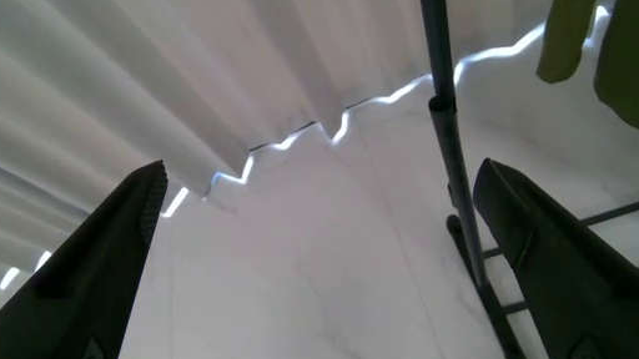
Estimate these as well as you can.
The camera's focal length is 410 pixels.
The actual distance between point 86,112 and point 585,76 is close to 143.3 cm.
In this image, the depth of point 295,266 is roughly 126.9 cm.
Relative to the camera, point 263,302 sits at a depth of 124.4 cm.
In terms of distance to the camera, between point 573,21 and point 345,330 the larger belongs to point 345,330.
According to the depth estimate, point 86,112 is 108.8 cm from the camera.
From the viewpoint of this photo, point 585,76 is 122.4 cm away.
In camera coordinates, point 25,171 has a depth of 117.6 cm.
